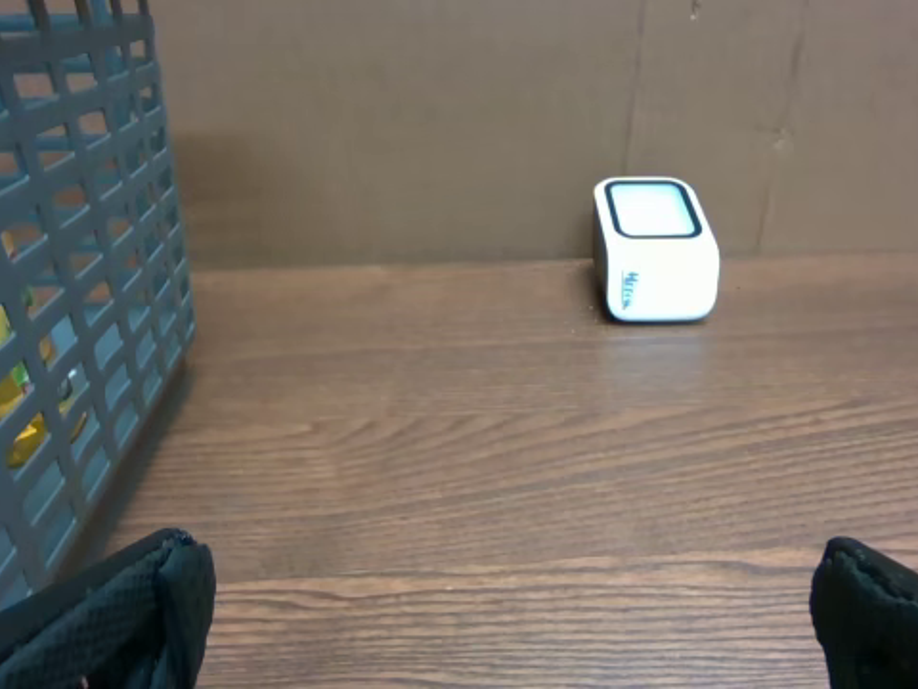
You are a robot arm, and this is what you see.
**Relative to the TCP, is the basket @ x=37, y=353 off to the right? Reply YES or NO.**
NO.

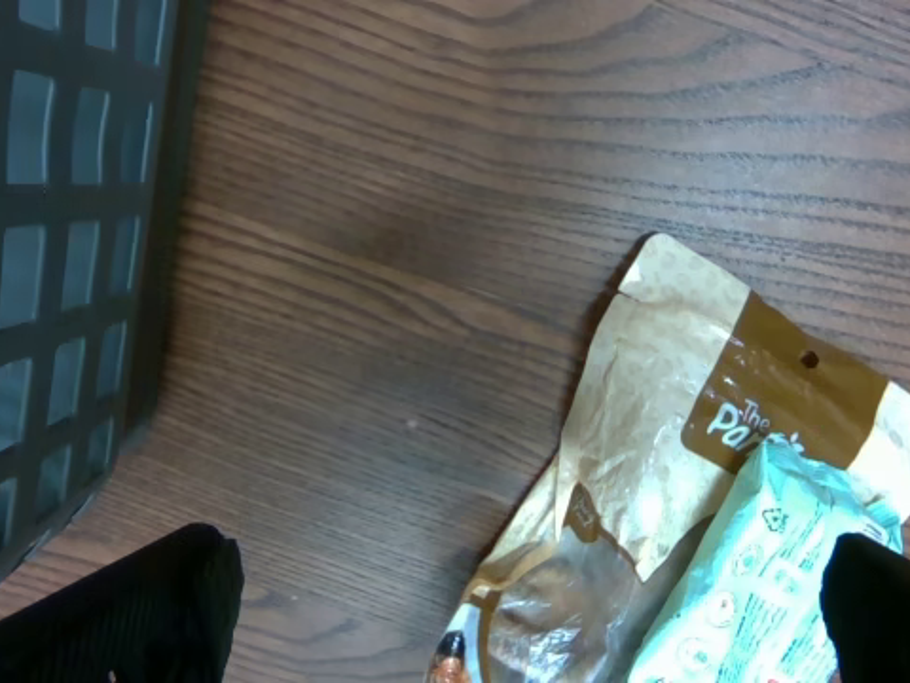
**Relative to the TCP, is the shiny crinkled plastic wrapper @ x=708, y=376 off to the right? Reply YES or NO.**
YES.

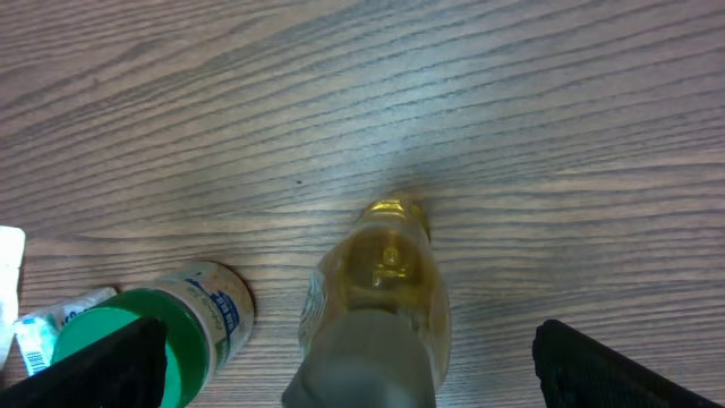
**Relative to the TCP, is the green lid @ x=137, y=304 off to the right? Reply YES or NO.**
NO.

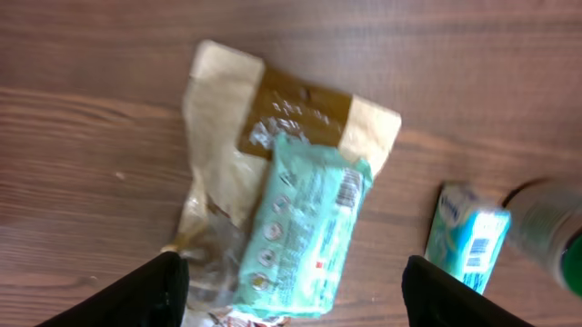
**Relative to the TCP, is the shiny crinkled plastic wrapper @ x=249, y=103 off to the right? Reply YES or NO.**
NO.

